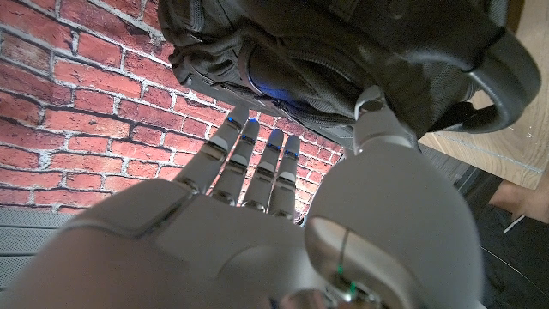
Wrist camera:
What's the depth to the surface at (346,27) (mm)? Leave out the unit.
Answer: 120
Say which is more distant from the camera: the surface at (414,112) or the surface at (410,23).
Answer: surface at (414,112)
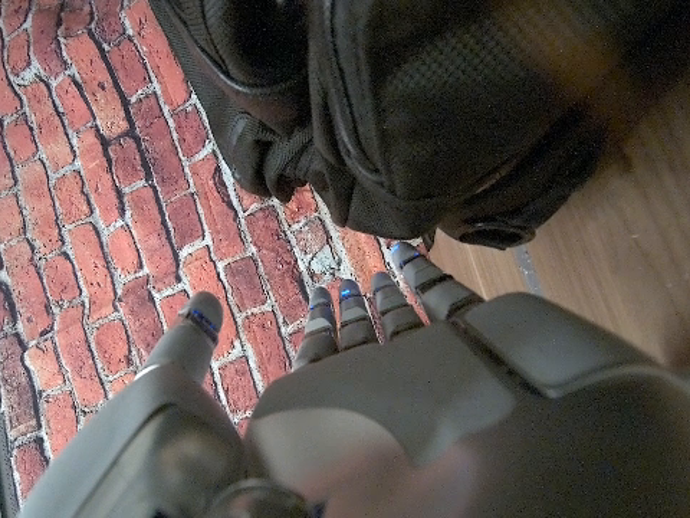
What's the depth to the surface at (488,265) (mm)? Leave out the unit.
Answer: 319
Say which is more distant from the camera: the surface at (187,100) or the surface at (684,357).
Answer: surface at (187,100)
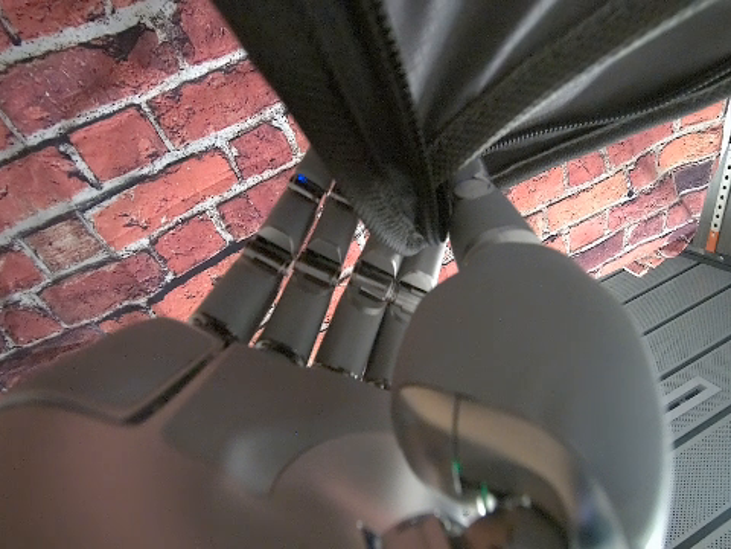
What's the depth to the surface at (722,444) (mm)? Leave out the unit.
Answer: 1085
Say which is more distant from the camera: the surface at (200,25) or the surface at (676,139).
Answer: surface at (676,139)
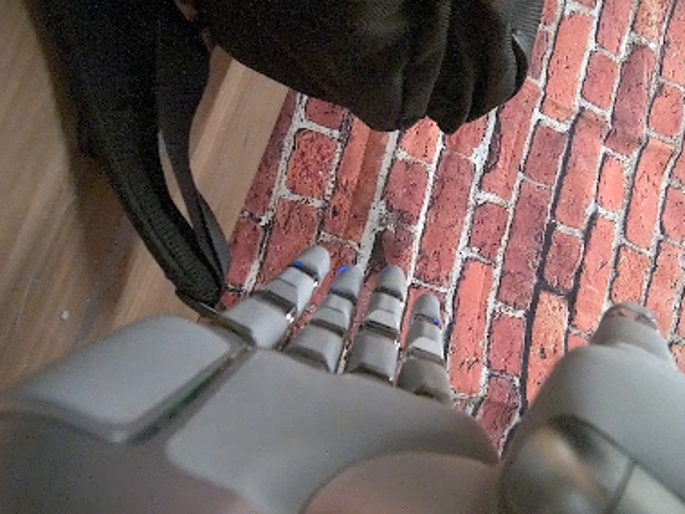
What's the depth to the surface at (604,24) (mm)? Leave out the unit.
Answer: 619
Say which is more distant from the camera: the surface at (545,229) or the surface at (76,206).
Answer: surface at (545,229)
